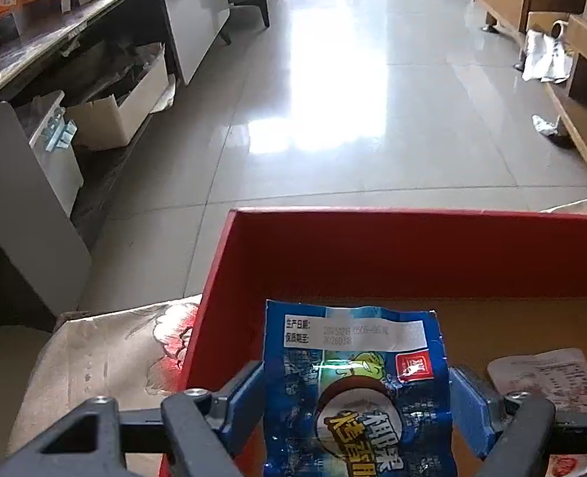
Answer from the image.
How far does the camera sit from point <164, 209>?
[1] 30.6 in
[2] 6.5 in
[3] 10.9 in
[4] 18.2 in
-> 1
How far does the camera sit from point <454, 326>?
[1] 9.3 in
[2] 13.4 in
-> 1
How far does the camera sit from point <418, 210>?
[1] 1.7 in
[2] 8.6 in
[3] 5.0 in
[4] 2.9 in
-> 2
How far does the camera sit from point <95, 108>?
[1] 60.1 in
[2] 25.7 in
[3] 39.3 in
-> 2
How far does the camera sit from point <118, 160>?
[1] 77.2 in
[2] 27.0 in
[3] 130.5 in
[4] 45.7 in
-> 2
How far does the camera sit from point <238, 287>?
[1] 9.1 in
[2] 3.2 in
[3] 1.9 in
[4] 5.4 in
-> 1
